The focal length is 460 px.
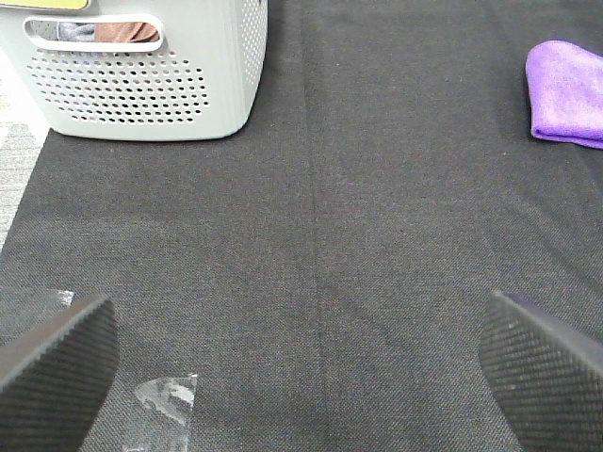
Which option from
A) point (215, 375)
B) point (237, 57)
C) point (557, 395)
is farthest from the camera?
point (237, 57)

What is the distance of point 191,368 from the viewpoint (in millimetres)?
365

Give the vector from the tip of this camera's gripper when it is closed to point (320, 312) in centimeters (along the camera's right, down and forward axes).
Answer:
(1.8, 5.9, 27.4)

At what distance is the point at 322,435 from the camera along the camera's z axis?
33.3 cm

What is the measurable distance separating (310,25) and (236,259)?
1.358 feet

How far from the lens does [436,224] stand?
1.488 feet

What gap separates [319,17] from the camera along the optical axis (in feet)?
2.308

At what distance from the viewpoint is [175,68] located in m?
0.446

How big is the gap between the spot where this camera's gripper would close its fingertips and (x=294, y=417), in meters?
0.252

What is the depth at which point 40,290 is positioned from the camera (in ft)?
1.352

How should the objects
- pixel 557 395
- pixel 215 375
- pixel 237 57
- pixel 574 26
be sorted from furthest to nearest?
pixel 574 26 → pixel 237 57 → pixel 215 375 → pixel 557 395

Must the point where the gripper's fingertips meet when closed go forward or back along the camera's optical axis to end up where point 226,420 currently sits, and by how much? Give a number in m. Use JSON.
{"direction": "forward", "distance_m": 0.219}

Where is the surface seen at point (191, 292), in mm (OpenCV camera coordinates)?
(-95, 76, 409)

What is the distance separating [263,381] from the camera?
0.358 m

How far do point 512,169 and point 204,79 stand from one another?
0.333m

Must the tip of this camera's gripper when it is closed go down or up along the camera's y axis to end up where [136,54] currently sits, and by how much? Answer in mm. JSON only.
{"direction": "up", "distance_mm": 171}

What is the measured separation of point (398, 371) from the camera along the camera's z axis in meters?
0.362

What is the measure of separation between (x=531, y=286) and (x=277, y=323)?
224 mm

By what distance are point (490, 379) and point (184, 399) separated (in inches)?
11.29

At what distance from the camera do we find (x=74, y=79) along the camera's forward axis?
0.461 m

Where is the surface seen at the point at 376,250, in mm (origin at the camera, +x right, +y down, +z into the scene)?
(72, 42, 435)

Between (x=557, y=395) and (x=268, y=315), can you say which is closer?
(x=557, y=395)

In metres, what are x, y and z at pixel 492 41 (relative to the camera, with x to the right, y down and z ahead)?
(0.268, -0.228, 0.654)

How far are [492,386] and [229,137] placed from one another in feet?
1.499

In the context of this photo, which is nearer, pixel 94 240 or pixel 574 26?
pixel 94 240

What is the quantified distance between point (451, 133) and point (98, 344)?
495mm

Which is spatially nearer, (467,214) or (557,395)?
(557,395)
